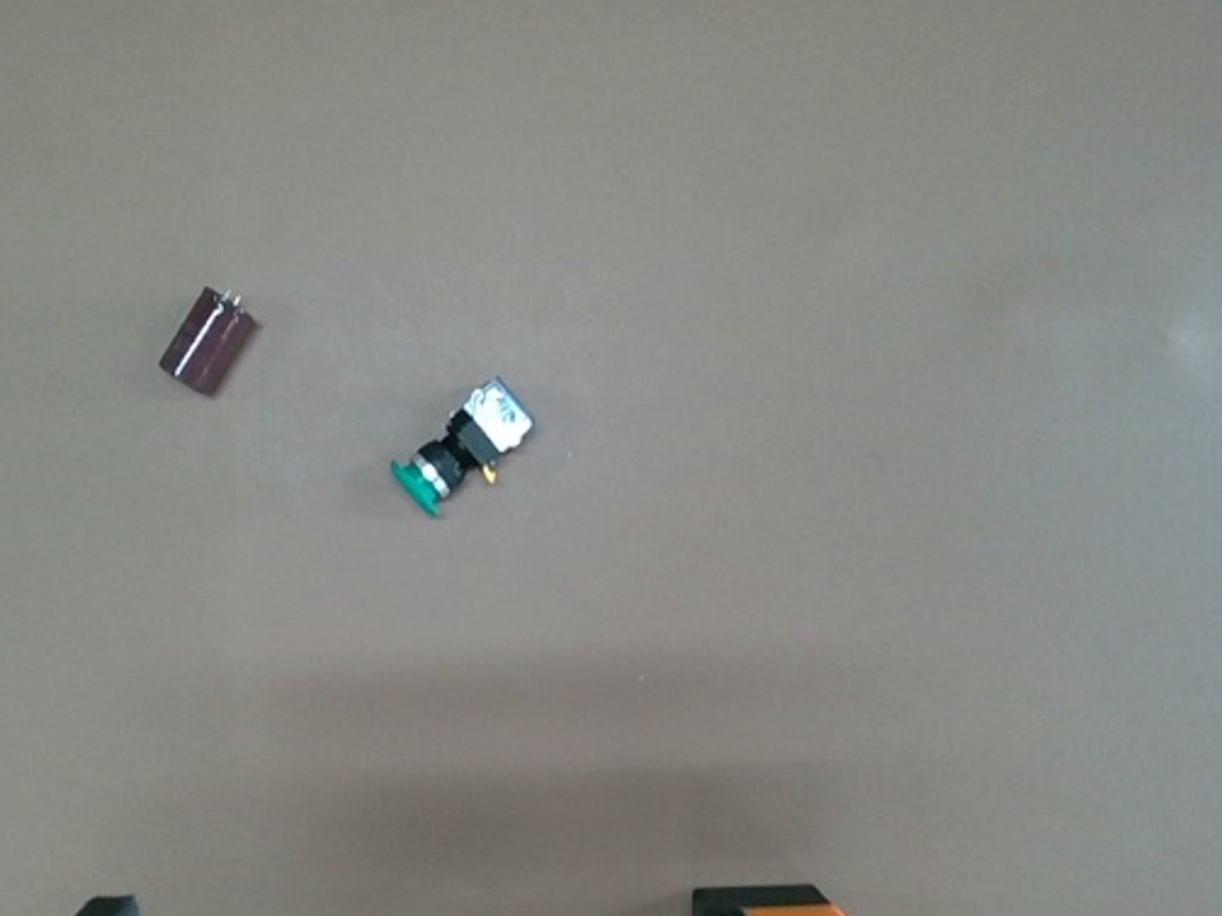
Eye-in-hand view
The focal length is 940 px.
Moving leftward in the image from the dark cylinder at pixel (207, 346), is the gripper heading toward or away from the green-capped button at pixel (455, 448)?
Away from.

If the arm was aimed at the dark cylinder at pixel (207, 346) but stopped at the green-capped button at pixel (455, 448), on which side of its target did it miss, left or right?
Right.

